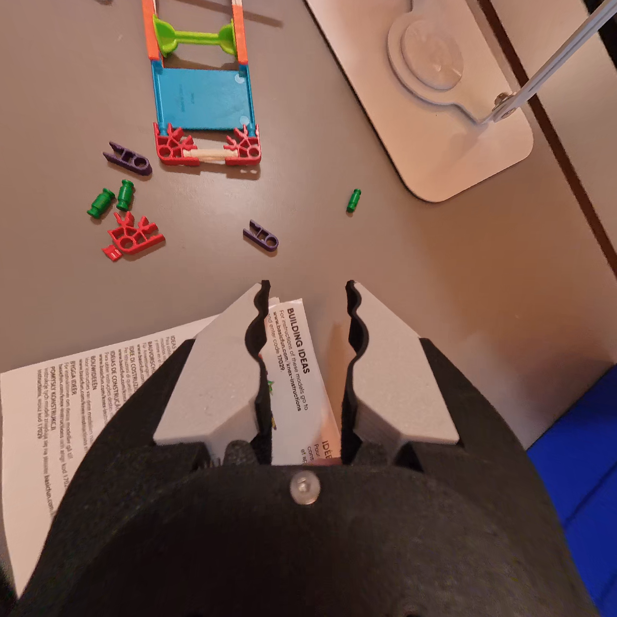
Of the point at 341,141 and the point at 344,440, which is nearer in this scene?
the point at 344,440

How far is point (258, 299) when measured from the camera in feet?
0.378

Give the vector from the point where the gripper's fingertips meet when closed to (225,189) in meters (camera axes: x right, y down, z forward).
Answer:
(-0.056, -0.064, 0.020)

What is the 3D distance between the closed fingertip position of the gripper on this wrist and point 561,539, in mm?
128

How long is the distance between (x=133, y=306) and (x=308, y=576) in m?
0.155

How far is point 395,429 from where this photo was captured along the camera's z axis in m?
0.064

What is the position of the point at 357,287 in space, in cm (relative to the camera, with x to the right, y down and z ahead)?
(2.4, -1.0, 12.5)

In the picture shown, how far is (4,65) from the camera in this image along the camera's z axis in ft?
0.479

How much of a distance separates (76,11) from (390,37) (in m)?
0.223

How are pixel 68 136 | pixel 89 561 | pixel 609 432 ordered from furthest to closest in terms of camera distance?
pixel 609 432, pixel 68 136, pixel 89 561

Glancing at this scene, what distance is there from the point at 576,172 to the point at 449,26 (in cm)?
19.5

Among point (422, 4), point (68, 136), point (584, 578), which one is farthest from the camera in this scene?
point (422, 4)

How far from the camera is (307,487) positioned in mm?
52

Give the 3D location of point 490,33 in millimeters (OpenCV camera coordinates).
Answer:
(185, -278, 262)

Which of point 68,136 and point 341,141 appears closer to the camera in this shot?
point 68,136

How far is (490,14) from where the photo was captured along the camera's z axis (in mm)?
265

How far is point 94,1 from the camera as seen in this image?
16.3cm

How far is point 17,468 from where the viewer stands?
0.114 m

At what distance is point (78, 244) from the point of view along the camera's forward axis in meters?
0.146

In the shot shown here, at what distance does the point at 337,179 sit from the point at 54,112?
0.176 metres

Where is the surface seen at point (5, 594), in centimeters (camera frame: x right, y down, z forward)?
(-13.7, 13.0, 11.7)

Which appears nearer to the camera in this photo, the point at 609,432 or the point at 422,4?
the point at 609,432

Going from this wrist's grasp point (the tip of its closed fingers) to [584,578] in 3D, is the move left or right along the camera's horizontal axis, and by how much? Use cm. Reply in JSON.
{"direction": "right", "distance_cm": 13.0}

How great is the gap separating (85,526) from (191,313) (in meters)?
0.120

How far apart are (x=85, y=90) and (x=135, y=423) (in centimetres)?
20.6

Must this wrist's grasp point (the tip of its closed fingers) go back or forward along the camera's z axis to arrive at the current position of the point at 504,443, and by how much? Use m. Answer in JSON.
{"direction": "back", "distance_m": 0.091}

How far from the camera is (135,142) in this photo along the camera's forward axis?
16.0 centimetres
